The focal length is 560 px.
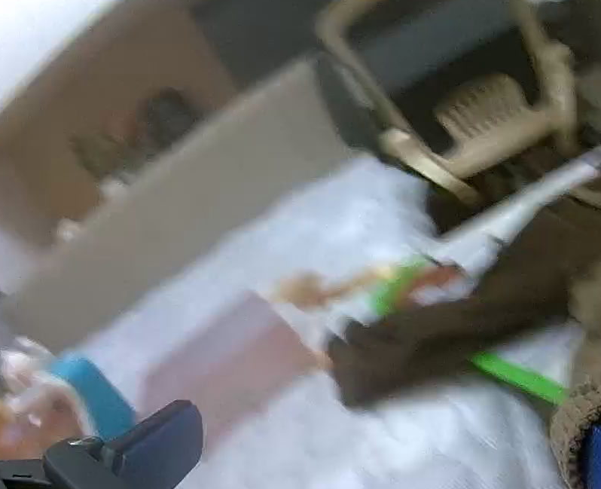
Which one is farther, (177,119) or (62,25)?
(177,119)

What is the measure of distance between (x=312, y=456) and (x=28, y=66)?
5.990 feet

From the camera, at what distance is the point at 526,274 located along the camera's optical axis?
0.37 metres

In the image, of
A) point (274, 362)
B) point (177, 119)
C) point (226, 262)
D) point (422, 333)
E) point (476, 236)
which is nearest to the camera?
point (422, 333)

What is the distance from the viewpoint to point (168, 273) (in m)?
1.81

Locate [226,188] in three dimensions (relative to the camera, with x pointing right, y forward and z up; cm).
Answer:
(-22.6, 169.8, 16.9)

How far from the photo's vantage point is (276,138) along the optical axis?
1.63 m

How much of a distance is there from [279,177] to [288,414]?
1.20 metres

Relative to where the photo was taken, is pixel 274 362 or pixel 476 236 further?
pixel 274 362

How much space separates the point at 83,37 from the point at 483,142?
135.8 centimetres

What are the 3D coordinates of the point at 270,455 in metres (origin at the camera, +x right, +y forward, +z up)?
(-0.029, 0.463, -0.181)

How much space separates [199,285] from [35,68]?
104.6 centimetres

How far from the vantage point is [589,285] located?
0.980ft

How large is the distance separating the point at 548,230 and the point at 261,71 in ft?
5.79

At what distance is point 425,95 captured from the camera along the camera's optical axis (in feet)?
4.17

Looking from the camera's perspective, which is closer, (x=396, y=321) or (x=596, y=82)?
(x=396, y=321)

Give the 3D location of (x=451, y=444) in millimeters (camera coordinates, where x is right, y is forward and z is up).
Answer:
(94, 334, -128)

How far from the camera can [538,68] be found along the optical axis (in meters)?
1.18

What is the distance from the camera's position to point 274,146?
5.370 ft

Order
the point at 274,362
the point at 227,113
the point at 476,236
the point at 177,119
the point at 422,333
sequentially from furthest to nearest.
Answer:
the point at 177,119
the point at 227,113
the point at 274,362
the point at 476,236
the point at 422,333

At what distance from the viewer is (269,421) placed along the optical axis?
0.52 meters

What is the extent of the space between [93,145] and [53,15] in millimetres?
556

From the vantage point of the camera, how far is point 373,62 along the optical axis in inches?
49.44
